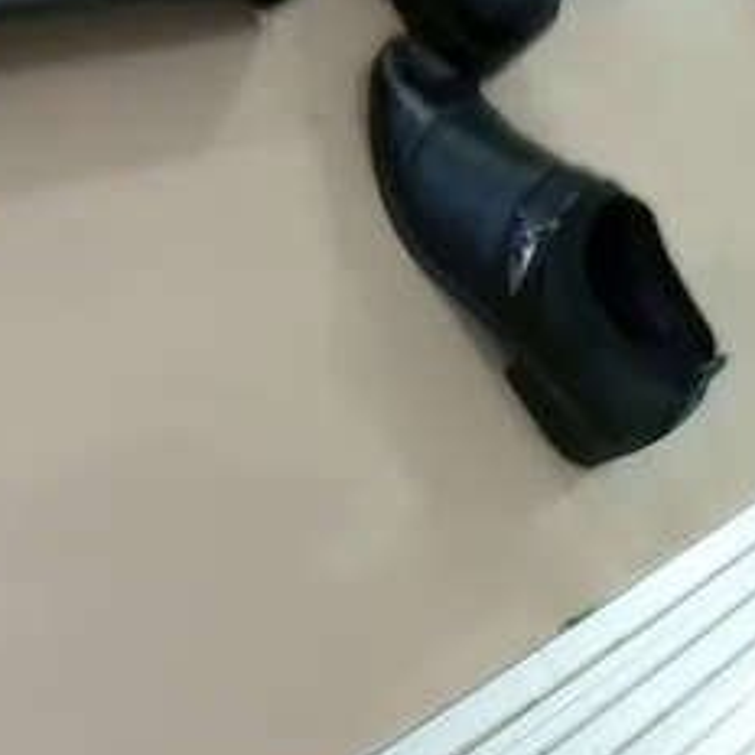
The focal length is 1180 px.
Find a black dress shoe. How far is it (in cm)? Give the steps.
Pixel: (528, 235)
Endpoints: (453, 295), (604, 182)
Size in the image = √((604 − 453)² + (295 − 182)²) = 189 px
Physical size ≈ 10.1 cm
Depth = focal length × physical size ÷ size in the image = 1180 × 10.1 ÷ 189 = 63.1 cm
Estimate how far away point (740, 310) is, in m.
0.770
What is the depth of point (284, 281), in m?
0.586
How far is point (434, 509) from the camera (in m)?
0.587
